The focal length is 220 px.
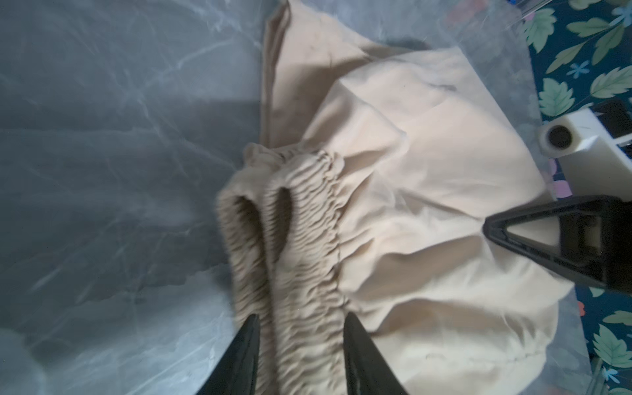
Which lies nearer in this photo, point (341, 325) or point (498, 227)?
point (341, 325)

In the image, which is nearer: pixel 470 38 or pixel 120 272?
pixel 120 272

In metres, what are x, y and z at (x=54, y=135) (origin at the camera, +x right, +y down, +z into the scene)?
(-0.118, -0.029, 0.105)

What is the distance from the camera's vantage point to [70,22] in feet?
0.366

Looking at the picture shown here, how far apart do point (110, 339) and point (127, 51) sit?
5.57 inches

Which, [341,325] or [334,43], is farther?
[334,43]

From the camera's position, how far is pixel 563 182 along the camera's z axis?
0.486m

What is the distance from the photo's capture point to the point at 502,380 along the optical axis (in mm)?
202

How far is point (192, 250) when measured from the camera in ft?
0.417

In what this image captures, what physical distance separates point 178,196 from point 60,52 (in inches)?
3.30

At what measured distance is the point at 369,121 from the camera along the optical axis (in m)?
0.143

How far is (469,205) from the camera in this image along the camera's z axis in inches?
8.25

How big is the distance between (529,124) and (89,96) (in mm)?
612

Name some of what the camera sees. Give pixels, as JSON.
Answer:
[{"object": "gathered waistband", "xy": [308, 239]}]

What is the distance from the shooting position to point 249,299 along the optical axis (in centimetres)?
12.4

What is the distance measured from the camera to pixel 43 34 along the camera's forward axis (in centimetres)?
10.6

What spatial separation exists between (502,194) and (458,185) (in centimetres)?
5.8

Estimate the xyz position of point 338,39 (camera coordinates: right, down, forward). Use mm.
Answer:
(30, -125, 183)
